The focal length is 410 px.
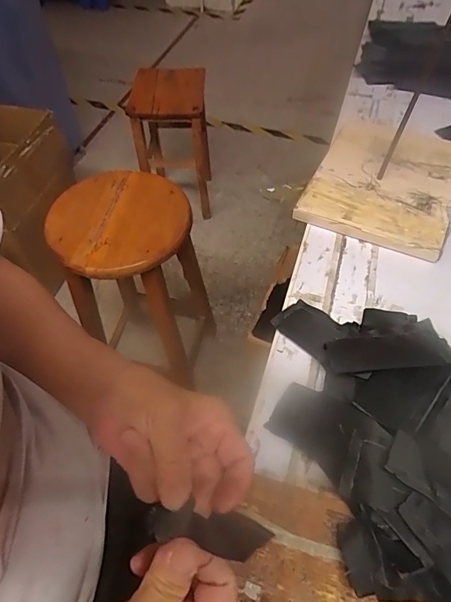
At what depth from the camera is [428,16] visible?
107.1cm

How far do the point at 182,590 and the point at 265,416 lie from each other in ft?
0.65

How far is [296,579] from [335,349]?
0.637 ft

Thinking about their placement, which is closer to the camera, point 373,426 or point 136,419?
point 136,419

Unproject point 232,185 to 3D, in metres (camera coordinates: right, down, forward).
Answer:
(0.034, -0.545, 1.935)

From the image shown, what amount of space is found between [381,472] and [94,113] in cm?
256.0

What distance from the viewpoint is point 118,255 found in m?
0.75

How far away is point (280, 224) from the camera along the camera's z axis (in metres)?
1.70

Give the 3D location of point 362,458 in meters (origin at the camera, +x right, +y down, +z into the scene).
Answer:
(0.105, 0.120, 0.311)

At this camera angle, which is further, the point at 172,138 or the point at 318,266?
the point at 172,138

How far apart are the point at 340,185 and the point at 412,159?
0.14m

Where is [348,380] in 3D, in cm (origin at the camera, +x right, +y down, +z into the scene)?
(11.4, 7.4, 37.8)

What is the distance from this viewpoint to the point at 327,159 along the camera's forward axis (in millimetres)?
604

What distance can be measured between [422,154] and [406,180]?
0.08m

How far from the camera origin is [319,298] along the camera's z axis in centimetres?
47.1

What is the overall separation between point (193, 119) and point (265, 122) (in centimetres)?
153.8

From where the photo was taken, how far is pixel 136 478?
0.25 metres

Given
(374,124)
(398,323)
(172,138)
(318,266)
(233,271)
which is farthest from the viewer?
(172,138)

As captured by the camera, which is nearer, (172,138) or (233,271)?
(233,271)

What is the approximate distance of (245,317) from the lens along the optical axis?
138.5 centimetres

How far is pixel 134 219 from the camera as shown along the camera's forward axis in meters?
0.80

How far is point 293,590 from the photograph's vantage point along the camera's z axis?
29.8 cm

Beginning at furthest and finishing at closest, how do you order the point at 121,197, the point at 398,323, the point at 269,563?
1. the point at 121,197
2. the point at 398,323
3. the point at 269,563
